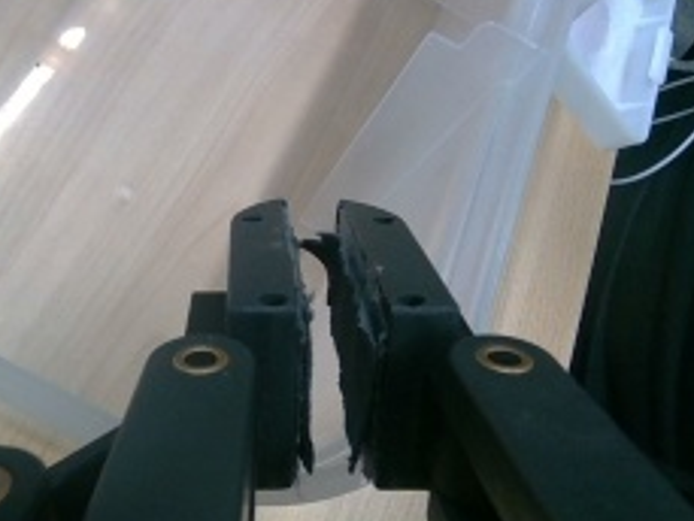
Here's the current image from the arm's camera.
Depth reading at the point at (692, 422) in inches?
9.9
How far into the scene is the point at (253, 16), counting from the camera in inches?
9.5
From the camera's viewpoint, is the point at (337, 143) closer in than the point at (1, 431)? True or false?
False
